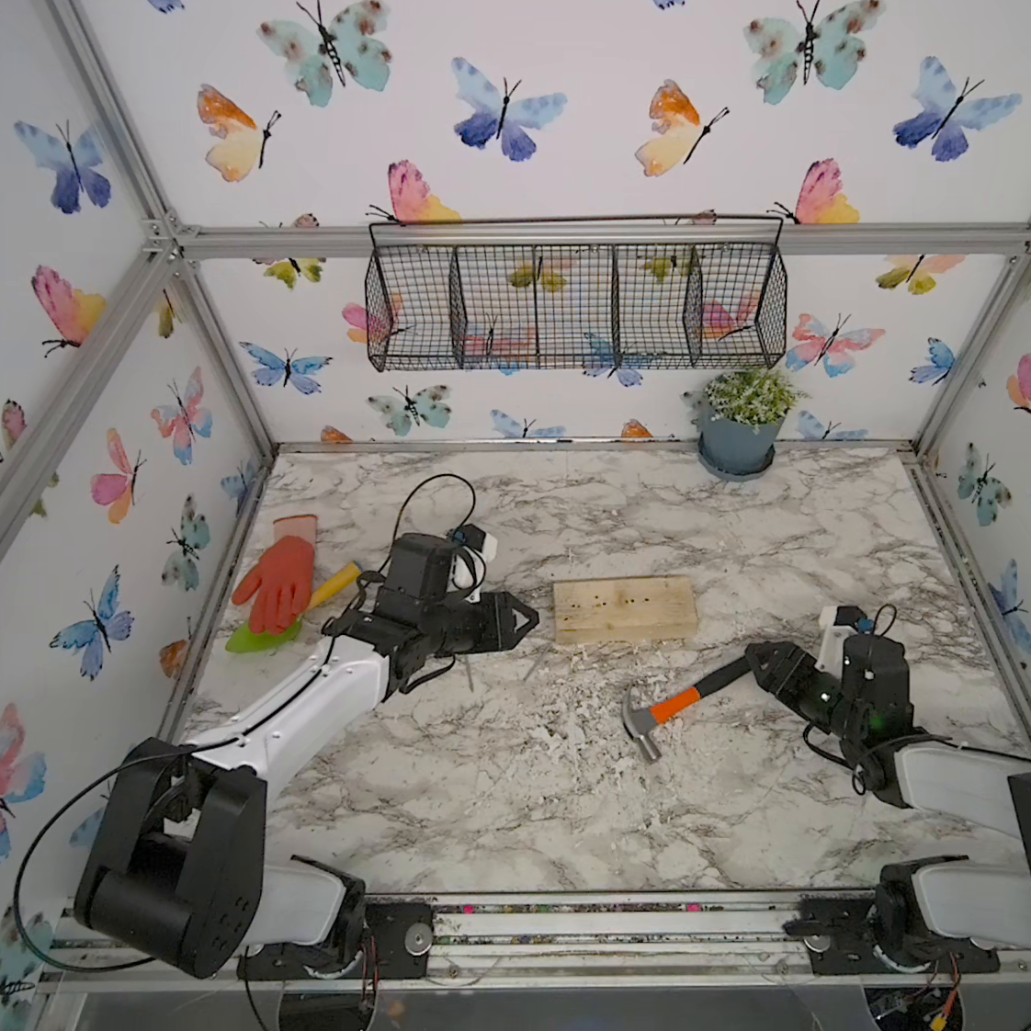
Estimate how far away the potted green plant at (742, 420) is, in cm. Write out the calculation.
Real span: about 12.7 cm
Endpoints: (705, 405), (780, 436)
Apparent span = sqrt((780 - 705)^2 + (436 - 405)^2) = 81 px
Focal length: about 690 px
Distance from the camera = focal length * real span / apparent span = 690 * 12.7 / 81 = 108.2 cm
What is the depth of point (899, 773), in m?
0.655
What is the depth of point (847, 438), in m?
1.278
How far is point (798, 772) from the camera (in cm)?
87.8
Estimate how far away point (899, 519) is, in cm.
113.3
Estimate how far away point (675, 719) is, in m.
0.916
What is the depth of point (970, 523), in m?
1.146
